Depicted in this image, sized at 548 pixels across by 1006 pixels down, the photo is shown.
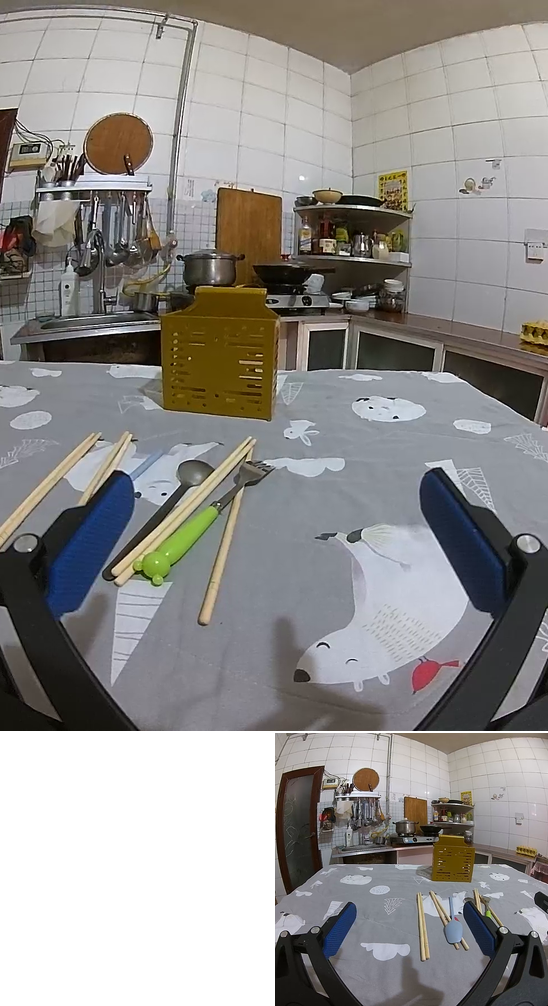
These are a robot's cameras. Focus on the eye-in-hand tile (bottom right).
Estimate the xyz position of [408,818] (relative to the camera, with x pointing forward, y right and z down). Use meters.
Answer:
(1.834, -0.046, -0.751)

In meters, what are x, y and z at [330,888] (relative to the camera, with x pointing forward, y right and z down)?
(0.360, -0.264, 0.062)

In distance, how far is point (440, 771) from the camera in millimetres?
1952

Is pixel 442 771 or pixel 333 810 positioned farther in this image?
pixel 442 771

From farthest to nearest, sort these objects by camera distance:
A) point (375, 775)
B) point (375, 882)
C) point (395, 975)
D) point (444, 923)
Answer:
point (375, 775) → point (375, 882) → point (444, 923) → point (395, 975)

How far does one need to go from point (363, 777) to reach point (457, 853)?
1.649 meters

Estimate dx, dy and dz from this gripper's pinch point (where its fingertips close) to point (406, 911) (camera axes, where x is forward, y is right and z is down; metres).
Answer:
(0.153, -0.008, 0.063)

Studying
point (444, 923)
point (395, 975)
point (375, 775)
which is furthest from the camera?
point (375, 775)

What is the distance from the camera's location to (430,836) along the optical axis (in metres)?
1.694

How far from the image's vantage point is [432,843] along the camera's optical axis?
157.3 centimetres

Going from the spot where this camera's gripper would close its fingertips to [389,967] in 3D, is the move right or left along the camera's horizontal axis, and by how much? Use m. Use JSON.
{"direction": "left", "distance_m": 0.028}

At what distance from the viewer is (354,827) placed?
143.3 centimetres

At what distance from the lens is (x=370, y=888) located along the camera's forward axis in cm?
39.0

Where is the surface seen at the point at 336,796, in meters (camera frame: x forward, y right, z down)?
(1.157, -0.878, -0.846)

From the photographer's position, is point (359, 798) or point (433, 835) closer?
point (359, 798)

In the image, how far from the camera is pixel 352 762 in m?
1.158

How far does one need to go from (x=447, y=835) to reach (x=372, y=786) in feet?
4.911

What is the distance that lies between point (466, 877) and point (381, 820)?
1.445m

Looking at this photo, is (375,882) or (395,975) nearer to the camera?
(395,975)

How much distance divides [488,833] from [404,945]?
214.8 centimetres

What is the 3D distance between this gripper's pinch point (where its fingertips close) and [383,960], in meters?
0.114

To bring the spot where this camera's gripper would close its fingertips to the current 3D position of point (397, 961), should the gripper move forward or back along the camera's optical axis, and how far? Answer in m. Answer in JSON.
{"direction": "forward", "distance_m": 0.024}

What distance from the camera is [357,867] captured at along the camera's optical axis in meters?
0.585

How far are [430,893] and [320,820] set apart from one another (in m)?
1.537

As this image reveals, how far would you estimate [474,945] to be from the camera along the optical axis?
177 millimetres

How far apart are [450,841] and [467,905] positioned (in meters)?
0.429

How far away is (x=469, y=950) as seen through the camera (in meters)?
0.167
